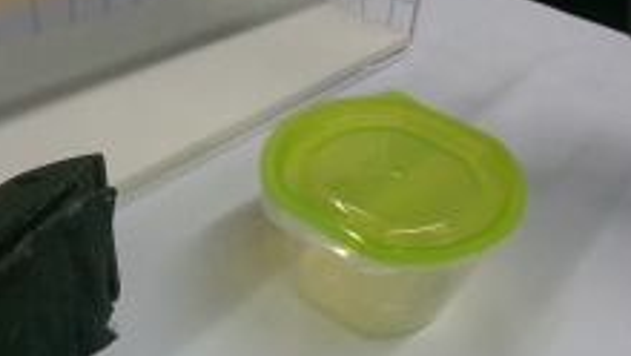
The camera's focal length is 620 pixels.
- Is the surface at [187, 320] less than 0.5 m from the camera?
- yes
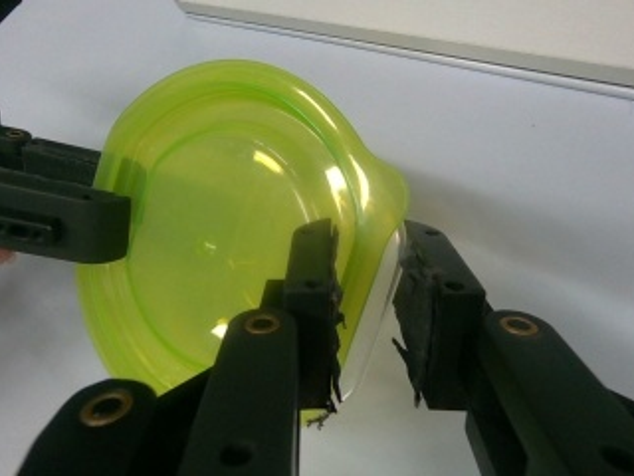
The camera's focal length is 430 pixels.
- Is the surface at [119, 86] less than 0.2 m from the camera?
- no
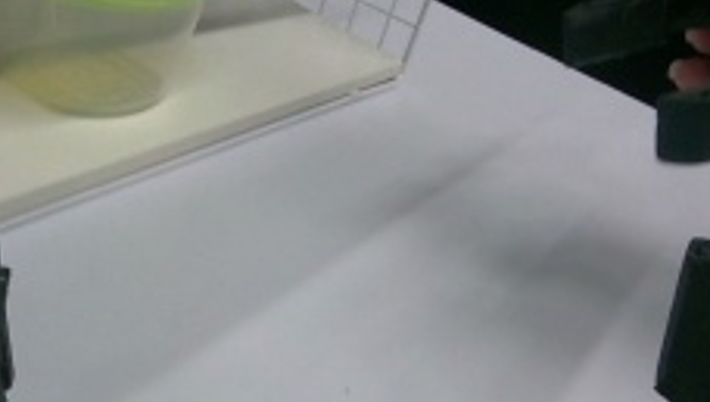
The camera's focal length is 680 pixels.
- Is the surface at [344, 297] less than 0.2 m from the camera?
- no
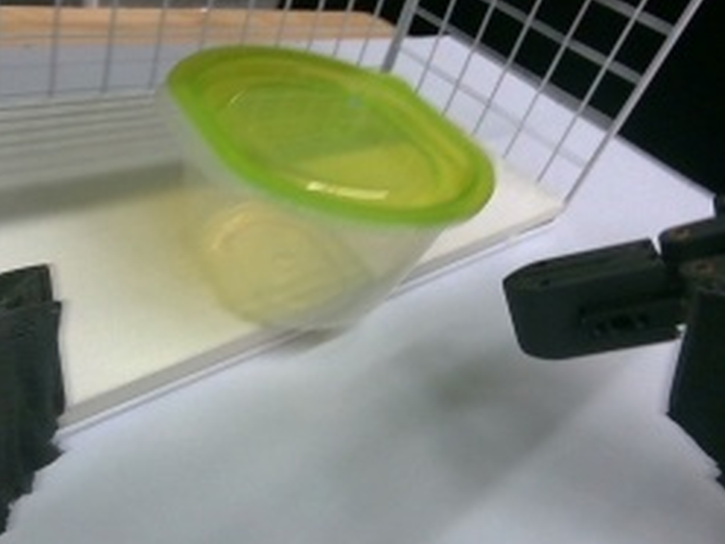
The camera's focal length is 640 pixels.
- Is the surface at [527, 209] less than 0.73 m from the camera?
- yes
